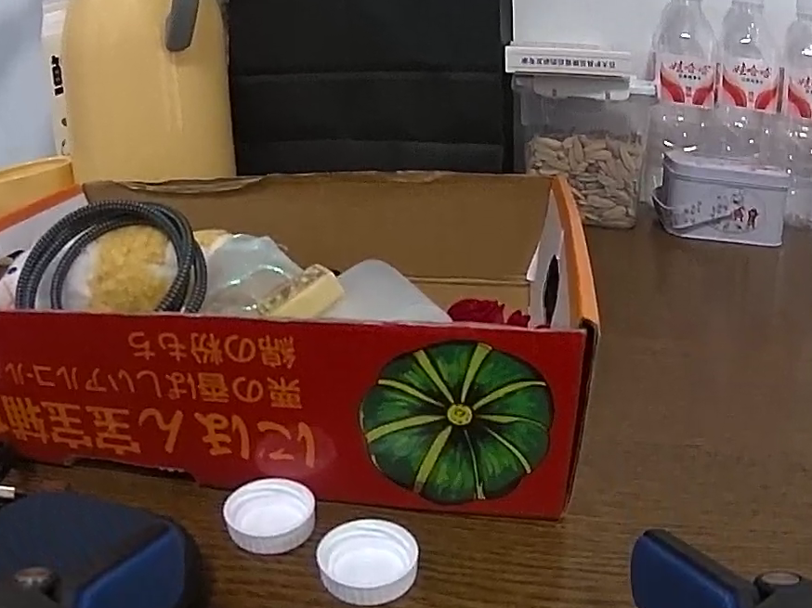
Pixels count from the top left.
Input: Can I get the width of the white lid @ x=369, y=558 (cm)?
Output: 2.9 cm
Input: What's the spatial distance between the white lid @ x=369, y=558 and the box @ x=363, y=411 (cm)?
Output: 4.5 cm
